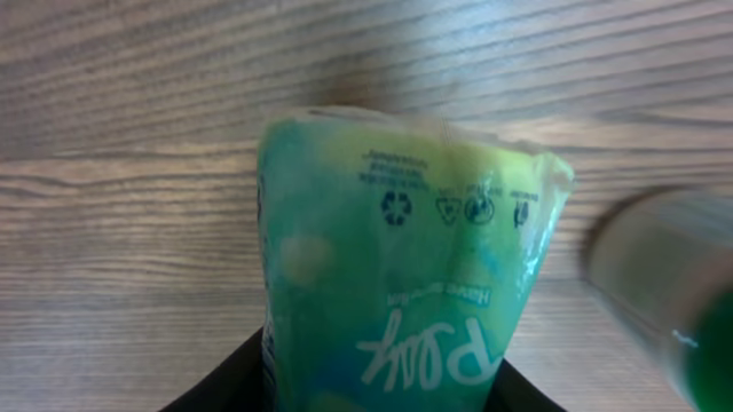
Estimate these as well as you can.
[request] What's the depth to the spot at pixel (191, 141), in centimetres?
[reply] approx. 16 centimetres
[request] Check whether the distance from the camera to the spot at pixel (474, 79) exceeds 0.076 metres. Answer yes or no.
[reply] yes
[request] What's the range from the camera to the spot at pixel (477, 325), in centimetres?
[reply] approx. 6 centimetres
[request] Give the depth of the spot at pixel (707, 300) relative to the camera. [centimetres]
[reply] approx. 11 centimetres
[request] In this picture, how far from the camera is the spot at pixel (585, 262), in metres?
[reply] approx. 0.17 metres
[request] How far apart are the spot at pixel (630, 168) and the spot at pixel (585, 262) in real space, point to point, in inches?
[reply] approx. 2 inches
